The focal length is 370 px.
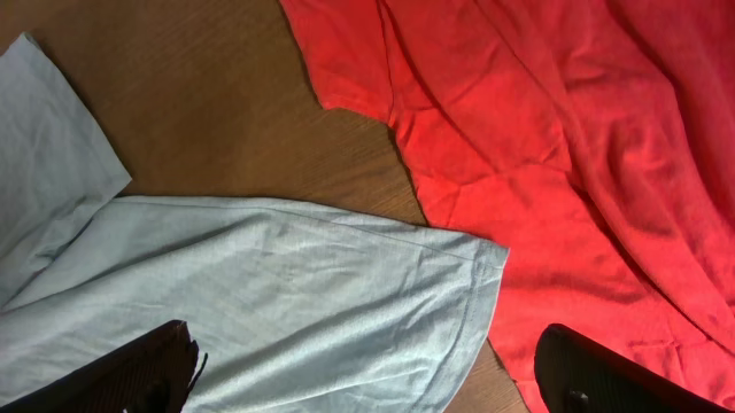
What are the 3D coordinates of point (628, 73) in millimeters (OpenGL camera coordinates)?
(205, 102, -286)

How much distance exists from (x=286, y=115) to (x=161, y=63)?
12.0 centimetres

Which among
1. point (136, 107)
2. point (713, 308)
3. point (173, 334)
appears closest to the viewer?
point (173, 334)

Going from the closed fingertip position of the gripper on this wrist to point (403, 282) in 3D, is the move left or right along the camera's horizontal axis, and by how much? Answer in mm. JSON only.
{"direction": "right", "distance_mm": 33}

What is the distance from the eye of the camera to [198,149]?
12.59 inches

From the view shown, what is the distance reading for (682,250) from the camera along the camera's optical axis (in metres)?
0.28

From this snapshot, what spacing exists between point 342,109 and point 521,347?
24.4 cm

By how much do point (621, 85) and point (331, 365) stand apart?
0.32 metres

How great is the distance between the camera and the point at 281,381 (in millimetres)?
315

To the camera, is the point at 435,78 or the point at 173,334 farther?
the point at 435,78

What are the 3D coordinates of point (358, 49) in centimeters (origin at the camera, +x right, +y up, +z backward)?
(-0.4, 12.6, -30.1)

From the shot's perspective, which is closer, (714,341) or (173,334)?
(173,334)

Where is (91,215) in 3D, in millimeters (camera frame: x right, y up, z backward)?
(-244, -9, -330)

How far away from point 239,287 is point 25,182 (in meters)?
0.22

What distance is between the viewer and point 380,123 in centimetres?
30.8

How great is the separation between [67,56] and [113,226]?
15.6cm

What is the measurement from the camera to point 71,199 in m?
0.33

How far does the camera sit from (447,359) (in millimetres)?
306

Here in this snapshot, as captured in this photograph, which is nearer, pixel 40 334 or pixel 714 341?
pixel 714 341

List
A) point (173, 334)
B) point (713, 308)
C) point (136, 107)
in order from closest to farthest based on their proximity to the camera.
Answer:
point (173, 334) → point (713, 308) → point (136, 107)

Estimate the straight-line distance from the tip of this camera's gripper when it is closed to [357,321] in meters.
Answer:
0.22

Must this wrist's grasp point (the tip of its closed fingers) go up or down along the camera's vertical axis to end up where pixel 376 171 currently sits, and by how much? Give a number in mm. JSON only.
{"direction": "up", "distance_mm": 63}

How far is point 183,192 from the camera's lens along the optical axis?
0.32 m

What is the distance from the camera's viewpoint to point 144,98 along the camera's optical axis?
1.058 feet

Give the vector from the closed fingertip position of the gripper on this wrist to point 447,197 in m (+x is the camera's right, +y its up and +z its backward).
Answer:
(0.068, 0.041, -0.208)

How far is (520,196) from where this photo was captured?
0.972 ft

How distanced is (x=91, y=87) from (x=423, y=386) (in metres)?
0.39
